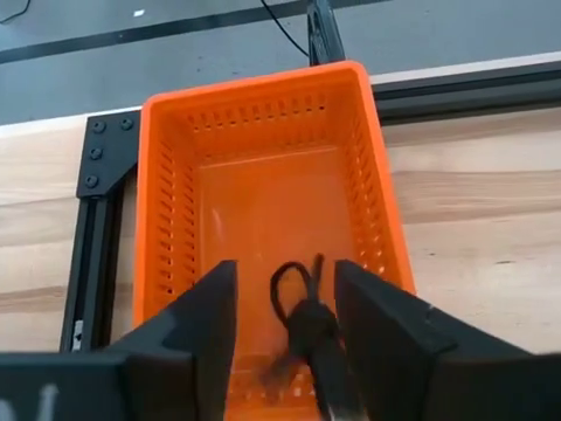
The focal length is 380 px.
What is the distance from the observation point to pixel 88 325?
20.8 cm

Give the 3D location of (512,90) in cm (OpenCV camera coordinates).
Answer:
(13.7, -7.1, 23.3)

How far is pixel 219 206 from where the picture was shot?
22.8cm

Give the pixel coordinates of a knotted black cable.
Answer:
(300, 315)

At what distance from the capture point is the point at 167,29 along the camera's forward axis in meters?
1.485

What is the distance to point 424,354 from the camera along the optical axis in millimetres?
63

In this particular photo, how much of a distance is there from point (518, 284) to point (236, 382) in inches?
6.26

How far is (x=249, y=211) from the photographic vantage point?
225 millimetres

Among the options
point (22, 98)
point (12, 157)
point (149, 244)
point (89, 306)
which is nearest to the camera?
point (149, 244)

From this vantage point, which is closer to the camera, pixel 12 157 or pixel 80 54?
pixel 12 157

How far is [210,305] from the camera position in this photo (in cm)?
7.5

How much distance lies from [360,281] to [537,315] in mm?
166

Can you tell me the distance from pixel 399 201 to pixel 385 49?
1.254m

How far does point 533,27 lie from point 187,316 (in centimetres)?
159.8

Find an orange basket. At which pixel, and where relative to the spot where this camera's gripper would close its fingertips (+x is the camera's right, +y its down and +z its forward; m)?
(263, 152), offset (-0.013, -0.055, 0.122)

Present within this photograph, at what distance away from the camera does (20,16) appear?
163.4 cm

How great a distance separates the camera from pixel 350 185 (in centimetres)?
21.4

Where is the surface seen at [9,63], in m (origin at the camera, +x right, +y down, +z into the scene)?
(-1.168, -0.634, 1.545)

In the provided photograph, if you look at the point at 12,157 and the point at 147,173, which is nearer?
the point at 147,173
